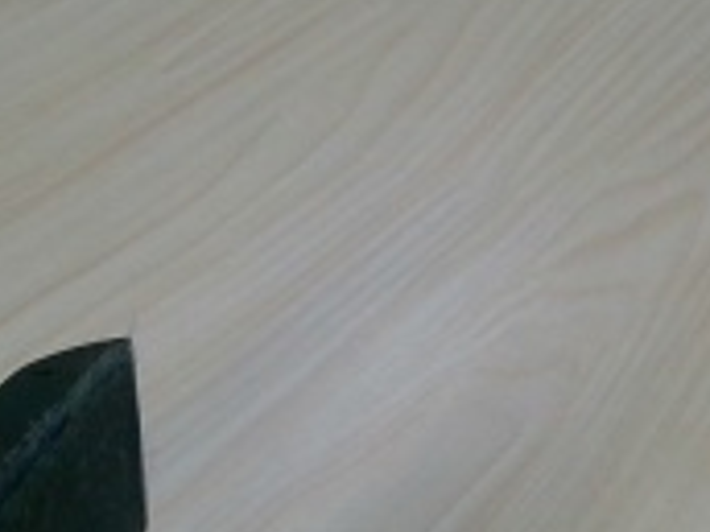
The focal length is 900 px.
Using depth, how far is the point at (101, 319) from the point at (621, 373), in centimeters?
16.4
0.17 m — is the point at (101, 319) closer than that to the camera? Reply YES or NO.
NO
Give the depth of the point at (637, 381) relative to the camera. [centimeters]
27.7
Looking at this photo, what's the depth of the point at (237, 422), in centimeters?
26.2
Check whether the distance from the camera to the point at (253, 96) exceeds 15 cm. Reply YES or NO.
YES
